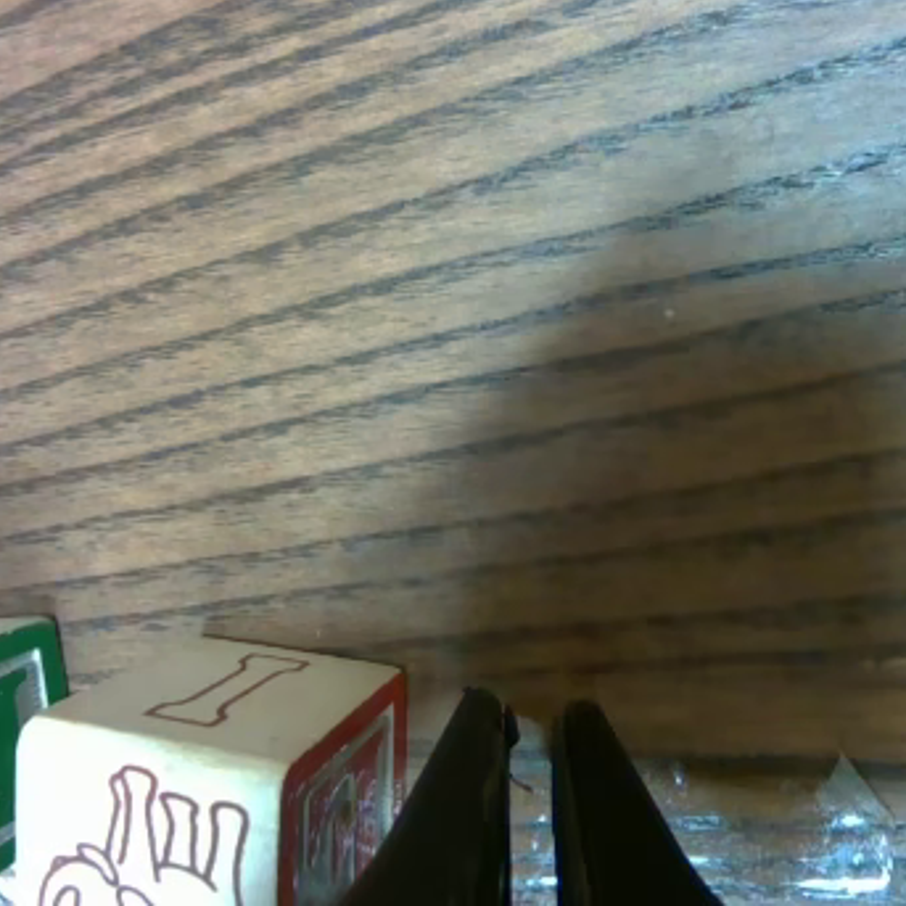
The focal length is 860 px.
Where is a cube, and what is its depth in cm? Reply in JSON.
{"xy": [212, 769], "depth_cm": 8.1}
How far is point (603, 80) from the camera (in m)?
0.10
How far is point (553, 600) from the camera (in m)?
0.10
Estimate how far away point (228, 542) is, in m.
0.11
